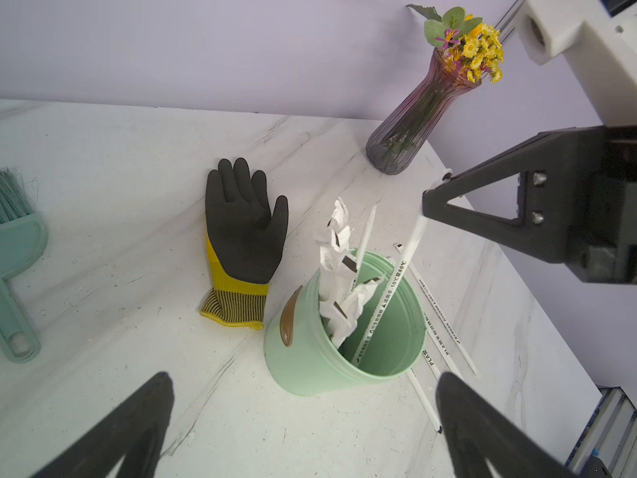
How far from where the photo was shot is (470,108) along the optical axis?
70.5cm

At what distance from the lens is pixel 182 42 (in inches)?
15.18

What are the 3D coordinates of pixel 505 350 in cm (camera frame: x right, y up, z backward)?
(33.6, -18.8, -49.9)

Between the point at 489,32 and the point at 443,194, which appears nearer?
the point at 443,194

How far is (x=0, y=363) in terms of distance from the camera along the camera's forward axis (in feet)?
0.732

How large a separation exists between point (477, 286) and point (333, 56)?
51.0 cm

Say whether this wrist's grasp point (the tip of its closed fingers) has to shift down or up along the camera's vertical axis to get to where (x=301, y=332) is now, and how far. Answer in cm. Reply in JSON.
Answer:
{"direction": "down", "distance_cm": 2.5}

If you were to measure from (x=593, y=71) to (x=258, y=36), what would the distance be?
436 millimetres

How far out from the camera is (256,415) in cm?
28.9

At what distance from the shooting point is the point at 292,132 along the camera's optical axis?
533mm

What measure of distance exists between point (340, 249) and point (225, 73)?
43.6 centimetres

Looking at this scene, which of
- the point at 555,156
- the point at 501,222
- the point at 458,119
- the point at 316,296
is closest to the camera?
the point at 555,156

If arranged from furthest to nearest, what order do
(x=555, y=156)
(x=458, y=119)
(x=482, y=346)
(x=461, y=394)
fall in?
1. (x=458, y=119)
2. (x=482, y=346)
3. (x=555, y=156)
4. (x=461, y=394)

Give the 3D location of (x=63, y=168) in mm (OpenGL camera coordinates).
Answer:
(-315, 82, -317)

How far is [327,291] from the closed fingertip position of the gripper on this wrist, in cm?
8.3

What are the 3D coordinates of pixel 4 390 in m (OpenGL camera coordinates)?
(-0.266, -0.120, -0.218)

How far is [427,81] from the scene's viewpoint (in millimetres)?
478

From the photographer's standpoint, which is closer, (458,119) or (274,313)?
(274,313)

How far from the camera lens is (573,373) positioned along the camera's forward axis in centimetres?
55.3

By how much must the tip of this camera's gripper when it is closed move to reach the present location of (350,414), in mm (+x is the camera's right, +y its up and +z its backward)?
(42, -151, -236)

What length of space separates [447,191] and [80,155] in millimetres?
429

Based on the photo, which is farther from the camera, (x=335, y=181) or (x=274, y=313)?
(x=335, y=181)

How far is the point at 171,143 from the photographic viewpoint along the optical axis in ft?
1.313

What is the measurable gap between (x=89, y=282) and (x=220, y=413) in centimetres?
19.0

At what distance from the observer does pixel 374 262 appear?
0.840 ft

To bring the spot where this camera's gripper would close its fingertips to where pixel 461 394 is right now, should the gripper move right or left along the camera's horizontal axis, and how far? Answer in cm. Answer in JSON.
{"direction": "right", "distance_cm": 4.8}

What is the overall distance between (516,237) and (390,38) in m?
0.521
